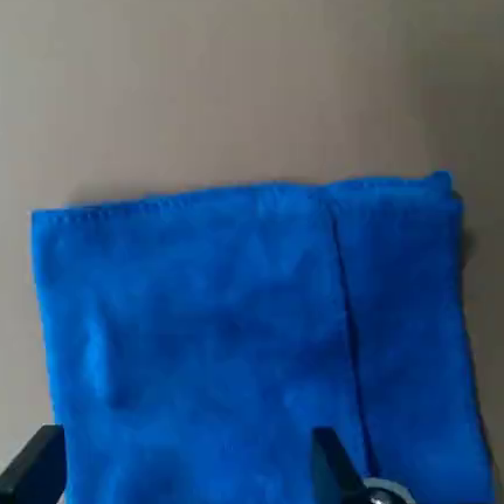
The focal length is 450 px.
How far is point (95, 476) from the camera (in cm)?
16.5
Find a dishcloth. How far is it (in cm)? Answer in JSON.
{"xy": [215, 356], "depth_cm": 17.4}
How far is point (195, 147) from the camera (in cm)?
19.0
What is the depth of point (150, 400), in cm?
17.1
